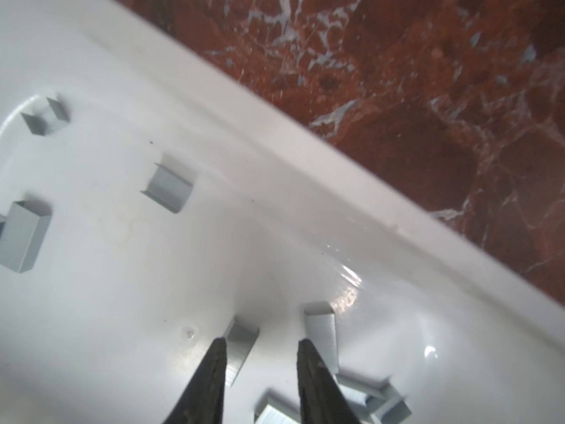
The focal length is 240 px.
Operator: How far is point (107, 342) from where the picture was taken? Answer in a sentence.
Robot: It's roughly 10.2 cm from the lens.
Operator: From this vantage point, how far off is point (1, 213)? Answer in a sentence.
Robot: It's roughly 9.2 cm from the lens.
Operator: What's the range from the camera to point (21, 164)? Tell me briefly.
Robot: 9.0 cm or so.
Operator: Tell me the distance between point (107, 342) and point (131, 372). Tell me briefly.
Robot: Just about 1.8 cm.
